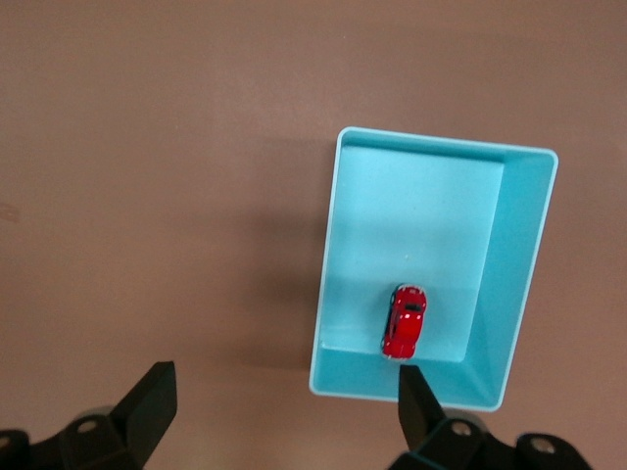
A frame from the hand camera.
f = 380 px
Query: Tell me which way, left or right, the TCP should go for the toy.
Result: right
Query: What's the forward offset of the toy from the fingertips along the tool axis? [inches] No need to be exact.
Result: 13 in
